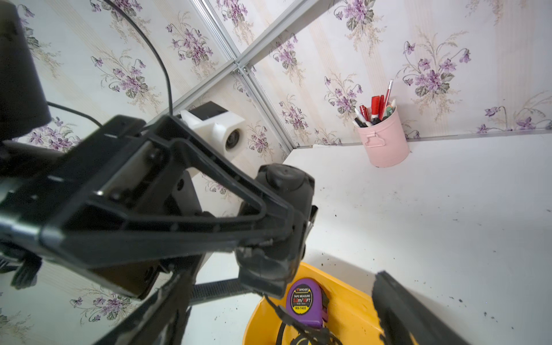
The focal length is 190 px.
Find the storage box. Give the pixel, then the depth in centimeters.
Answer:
(352, 311), 30.2 centimeters

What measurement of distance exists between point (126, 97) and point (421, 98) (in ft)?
2.532

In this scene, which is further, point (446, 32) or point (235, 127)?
point (446, 32)

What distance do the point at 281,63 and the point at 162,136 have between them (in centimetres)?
61.8

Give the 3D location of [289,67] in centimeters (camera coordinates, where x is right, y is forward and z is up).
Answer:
(3.7, 62.8, 31.5)

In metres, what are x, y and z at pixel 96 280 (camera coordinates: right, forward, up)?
(-0.086, 0.091, -0.048)

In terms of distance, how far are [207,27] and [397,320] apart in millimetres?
838

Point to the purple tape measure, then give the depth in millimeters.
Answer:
(304, 298), 324 millimeters

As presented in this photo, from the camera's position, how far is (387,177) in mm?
452

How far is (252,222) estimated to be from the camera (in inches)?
3.83

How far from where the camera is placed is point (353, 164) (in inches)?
21.87

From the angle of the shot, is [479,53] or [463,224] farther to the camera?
[479,53]

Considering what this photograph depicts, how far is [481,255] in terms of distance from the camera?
10.54 inches

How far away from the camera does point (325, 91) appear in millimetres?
602

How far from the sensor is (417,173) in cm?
41.6

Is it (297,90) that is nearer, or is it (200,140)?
(200,140)

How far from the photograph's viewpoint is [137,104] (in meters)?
0.563

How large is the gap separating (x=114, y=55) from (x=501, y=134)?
0.924 m

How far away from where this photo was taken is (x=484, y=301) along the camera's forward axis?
0.777ft
